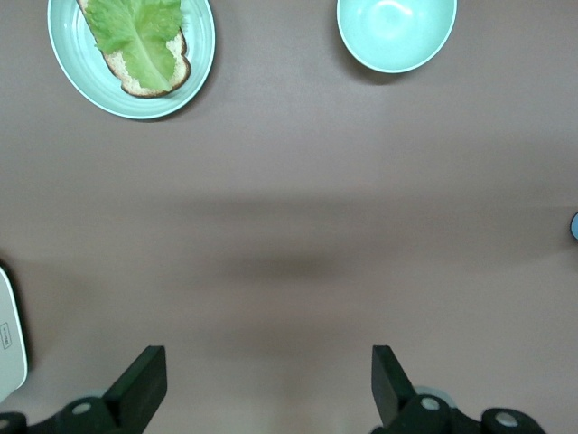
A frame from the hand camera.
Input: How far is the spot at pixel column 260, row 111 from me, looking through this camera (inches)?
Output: Roughly 18.3 inches.
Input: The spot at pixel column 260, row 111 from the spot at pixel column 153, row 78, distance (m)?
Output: Approximately 0.136 meters.
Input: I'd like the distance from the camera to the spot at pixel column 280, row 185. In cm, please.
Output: Depth: 49.0 centimeters.
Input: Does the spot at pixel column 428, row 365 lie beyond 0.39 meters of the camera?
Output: yes
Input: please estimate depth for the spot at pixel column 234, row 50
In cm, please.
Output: It's 44.6 centimeters away.
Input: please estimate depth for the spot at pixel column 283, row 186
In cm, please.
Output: Looks like 49.1 centimeters.
